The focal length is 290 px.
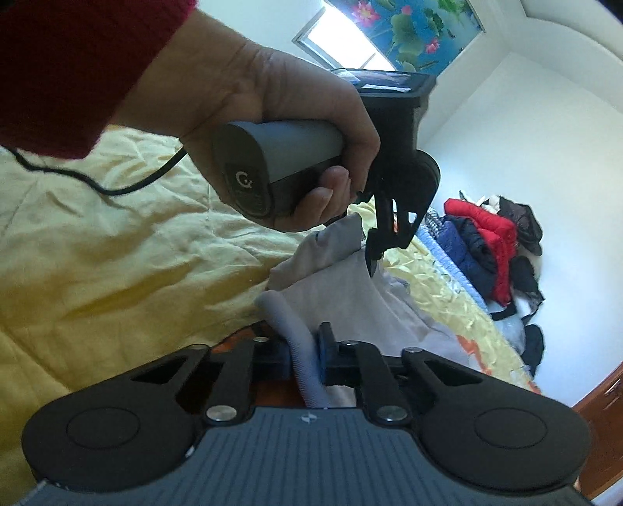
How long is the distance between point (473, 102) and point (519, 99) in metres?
0.51

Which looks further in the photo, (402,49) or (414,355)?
(402,49)

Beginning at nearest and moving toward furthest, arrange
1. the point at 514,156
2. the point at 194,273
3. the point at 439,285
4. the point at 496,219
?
the point at 194,273 → the point at 439,285 → the point at 496,219 → the point at 514,156

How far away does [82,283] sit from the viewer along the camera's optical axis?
112mm

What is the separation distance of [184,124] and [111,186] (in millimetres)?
116

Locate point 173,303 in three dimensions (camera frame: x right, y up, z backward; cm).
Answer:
(-7.2, -2.3, -14.4)

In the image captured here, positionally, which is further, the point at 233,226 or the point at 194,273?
the point at 233,226

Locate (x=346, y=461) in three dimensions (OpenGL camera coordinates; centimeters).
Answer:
(0.7, -3.6, -4.2)

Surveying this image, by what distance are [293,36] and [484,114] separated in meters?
1.90

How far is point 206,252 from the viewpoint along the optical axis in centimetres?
19.0

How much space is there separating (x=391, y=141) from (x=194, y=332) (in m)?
0.15

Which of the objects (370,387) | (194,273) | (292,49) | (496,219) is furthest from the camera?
(292,49)

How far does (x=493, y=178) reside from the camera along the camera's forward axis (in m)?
2.00

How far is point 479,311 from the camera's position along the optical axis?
2.168 ft

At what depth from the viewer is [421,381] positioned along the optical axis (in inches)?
2.72

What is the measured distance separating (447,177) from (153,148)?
103.15 inches

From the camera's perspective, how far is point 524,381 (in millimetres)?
536

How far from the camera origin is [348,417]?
0.06 metres

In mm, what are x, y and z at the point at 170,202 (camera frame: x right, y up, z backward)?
(-104, 44, -201)

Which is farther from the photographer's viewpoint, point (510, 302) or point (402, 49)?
point (402, 49)

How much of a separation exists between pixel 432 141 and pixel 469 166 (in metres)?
0.53

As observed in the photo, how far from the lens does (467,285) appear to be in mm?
699

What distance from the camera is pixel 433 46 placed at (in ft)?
5.90
